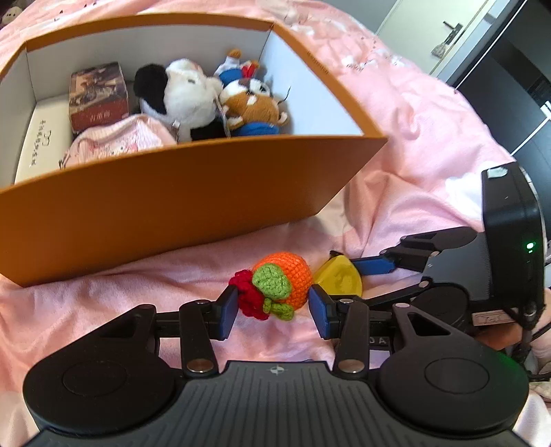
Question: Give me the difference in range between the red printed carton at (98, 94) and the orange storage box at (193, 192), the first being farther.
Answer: 0.031 m

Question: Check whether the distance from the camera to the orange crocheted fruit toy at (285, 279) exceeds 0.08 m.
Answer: yes

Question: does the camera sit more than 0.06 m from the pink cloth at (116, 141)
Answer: yes

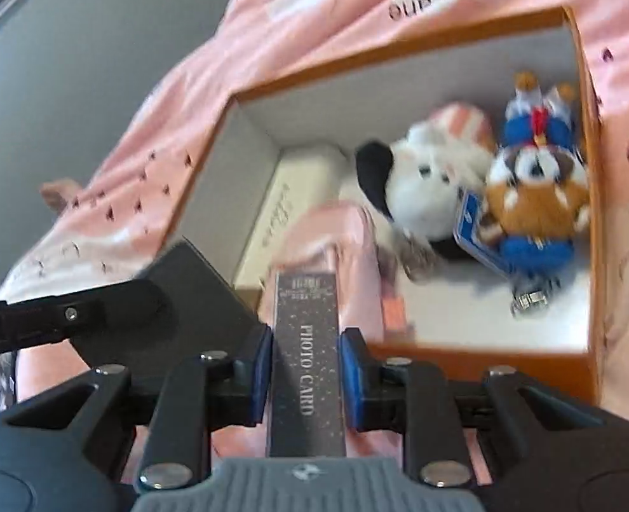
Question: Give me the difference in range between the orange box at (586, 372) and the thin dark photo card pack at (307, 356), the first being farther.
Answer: 0.035 m

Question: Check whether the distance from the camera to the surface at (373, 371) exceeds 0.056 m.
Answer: yes

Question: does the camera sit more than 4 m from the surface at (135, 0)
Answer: no

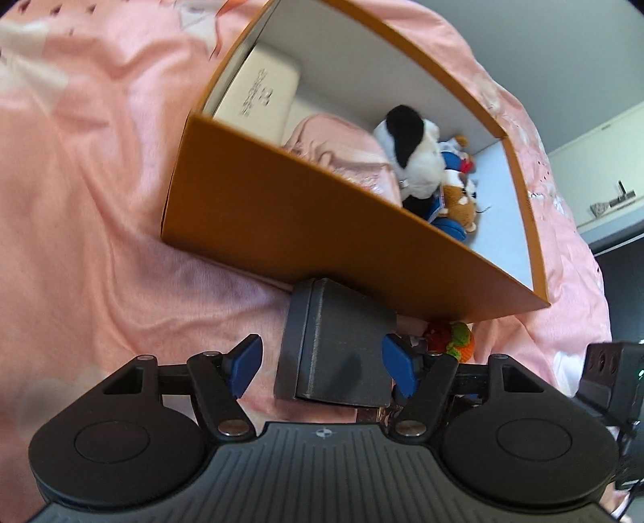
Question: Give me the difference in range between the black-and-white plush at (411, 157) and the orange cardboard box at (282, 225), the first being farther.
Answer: 0.096 m

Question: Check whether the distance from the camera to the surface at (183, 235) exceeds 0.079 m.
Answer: yes

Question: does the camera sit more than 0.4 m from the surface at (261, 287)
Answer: no

